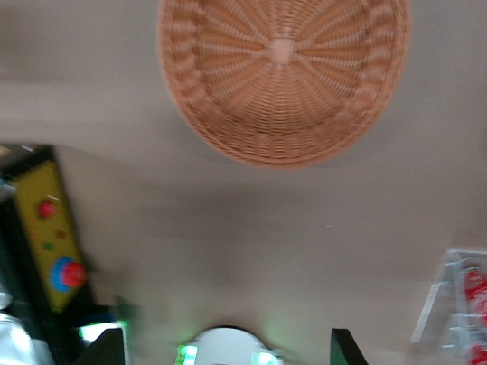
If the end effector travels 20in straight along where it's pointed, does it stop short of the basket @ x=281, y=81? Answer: no
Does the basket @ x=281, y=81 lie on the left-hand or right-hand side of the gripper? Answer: Right.
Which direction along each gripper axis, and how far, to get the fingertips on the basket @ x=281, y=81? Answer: Right: 1.9in, up: 7.3in and forward: 13.5in.
